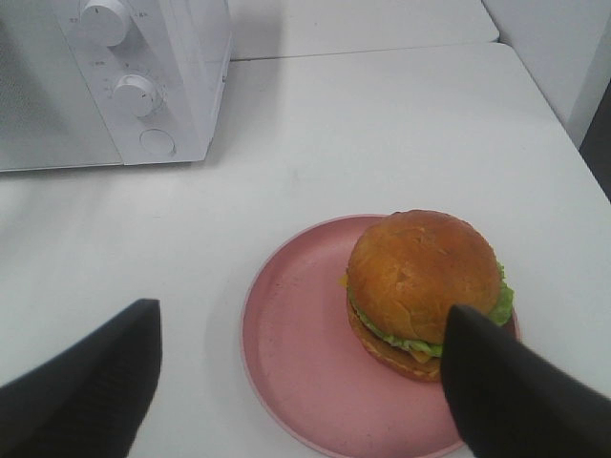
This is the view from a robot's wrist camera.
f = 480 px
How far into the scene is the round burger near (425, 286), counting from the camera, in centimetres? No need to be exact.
Maybe 31 cm.

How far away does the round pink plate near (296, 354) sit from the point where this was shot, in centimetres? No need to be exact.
The camera is 37 cm from the round pink plate near (296, 354).

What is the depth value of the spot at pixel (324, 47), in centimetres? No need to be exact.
Roughly 72 cm from the viewpoint.

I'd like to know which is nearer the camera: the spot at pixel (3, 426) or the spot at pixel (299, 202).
The spot at pixel (3, 426), I think.

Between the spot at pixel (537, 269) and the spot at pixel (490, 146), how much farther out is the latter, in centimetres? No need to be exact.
I'd say 12 cm.

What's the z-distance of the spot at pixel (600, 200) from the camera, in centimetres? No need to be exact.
Close to 47 cm.

